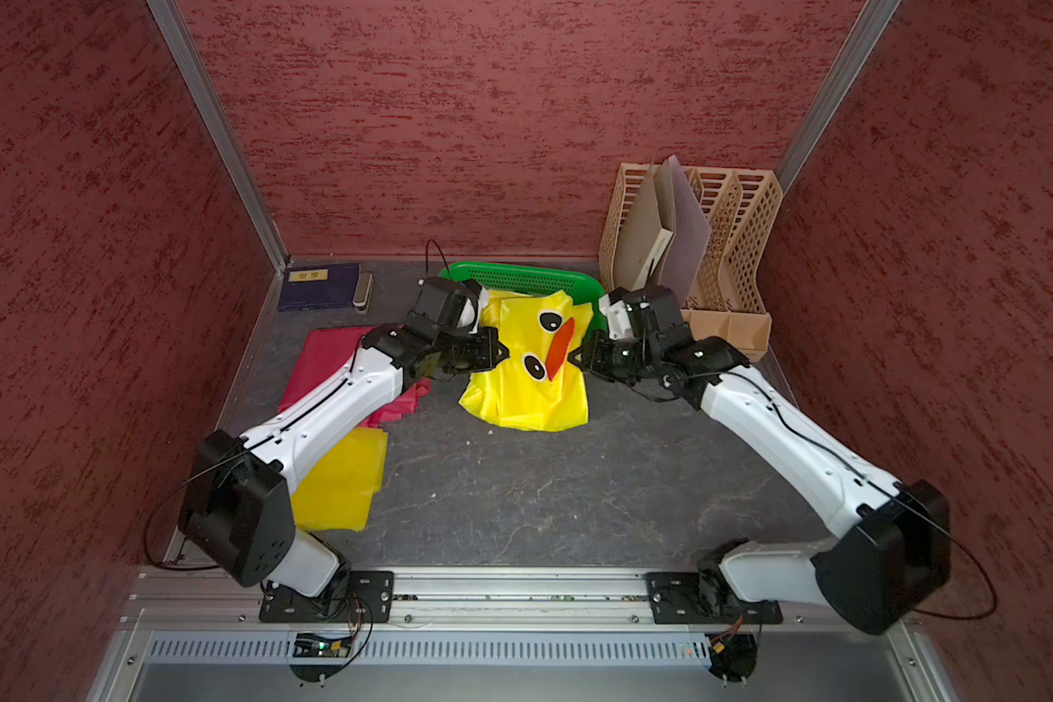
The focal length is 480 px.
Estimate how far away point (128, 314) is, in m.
0.74
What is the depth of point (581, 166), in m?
1.05
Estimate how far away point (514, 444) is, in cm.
91.3
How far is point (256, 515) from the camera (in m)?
0.41
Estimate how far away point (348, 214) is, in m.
1.16
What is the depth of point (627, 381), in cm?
69.1
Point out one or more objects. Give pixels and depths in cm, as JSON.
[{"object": "dark blue book", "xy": [329, 287], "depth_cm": 115.1}]
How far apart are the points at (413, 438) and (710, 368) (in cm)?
58.3
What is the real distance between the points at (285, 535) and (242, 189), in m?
0.85
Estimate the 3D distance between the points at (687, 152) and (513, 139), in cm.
38.0
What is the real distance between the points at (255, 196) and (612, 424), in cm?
93.3
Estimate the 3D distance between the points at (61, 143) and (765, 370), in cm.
130.0
